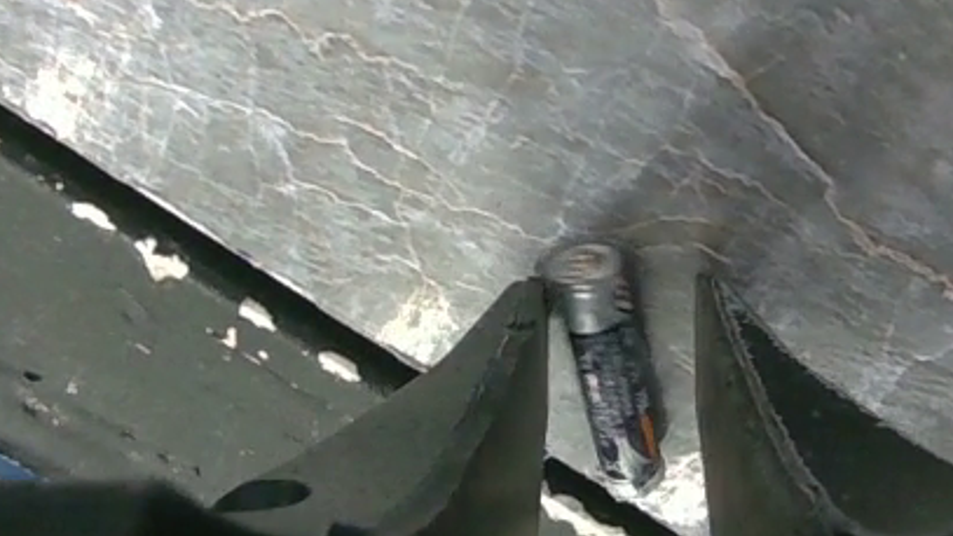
Planning a pinch grasp: is the dark battery at <588, 268> narrower than the 1.1 inches finger gap? (yes/no)

yes

Estimate how far from the lens the dark battery at <588, 268> is. (Unit: inches) Digits only.

5.9

